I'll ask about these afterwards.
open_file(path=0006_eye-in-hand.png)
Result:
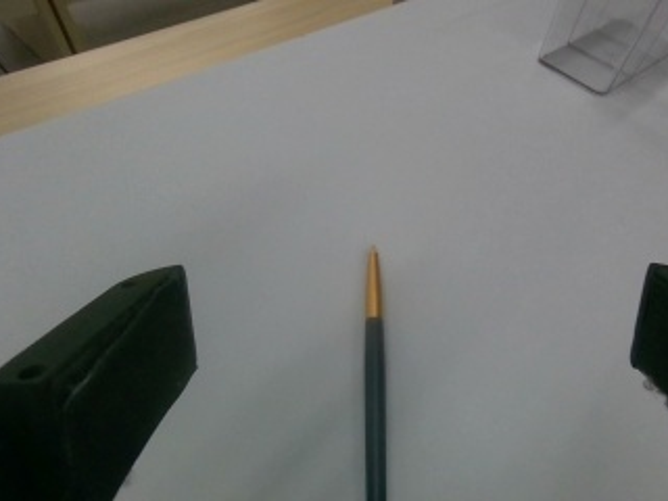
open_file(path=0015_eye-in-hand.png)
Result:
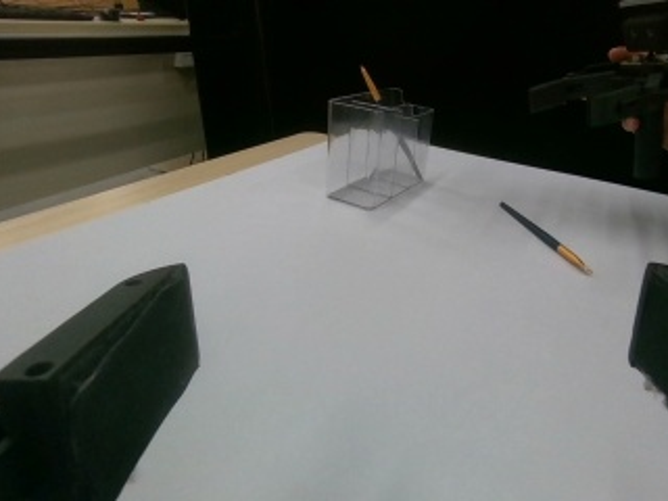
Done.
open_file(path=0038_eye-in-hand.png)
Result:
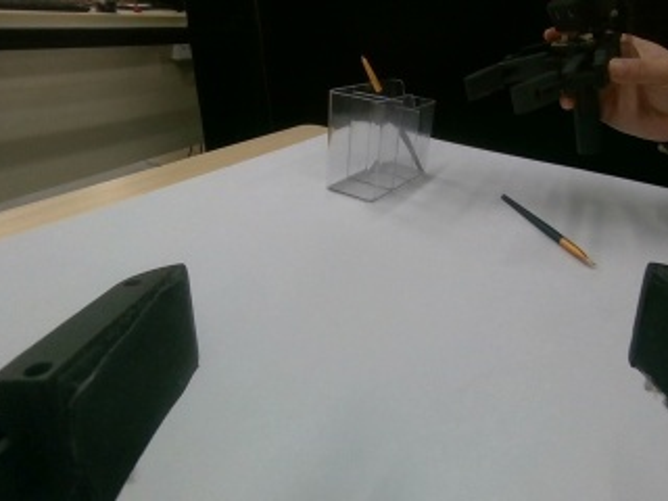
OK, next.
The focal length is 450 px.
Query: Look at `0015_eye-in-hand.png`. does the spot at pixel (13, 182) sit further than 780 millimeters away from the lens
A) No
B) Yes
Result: B)
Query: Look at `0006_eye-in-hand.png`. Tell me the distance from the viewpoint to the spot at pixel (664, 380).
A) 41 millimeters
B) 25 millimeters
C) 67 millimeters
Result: C)
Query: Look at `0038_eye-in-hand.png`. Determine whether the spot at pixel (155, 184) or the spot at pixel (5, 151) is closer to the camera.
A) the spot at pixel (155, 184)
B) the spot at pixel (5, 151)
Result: A)
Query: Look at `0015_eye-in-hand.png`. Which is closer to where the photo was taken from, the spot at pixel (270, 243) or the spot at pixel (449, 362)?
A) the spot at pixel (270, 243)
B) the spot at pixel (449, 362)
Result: B)
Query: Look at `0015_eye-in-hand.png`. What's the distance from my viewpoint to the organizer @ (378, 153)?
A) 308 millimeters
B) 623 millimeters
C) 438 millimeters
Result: C)
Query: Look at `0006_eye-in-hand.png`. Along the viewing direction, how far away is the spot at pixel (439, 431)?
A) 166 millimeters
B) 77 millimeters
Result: A)
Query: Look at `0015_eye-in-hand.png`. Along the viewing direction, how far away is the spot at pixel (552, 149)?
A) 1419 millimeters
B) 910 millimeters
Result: B)
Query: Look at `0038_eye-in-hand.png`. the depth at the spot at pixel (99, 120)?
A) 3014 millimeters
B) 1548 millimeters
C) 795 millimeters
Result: B)
